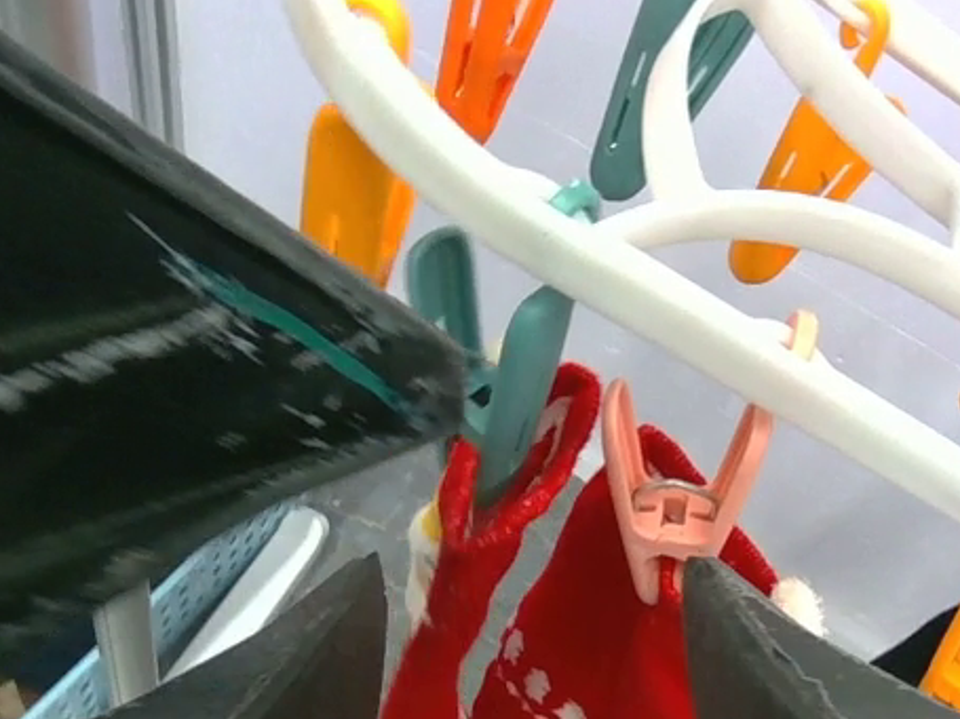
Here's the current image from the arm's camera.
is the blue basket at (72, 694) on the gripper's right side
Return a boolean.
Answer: False
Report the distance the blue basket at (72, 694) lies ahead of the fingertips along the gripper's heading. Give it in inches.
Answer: About 4.8 inches
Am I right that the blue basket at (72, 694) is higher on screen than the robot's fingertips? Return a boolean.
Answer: False
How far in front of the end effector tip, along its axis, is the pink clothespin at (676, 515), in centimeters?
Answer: About 2.4 centimeters
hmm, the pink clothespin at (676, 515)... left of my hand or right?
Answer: Right
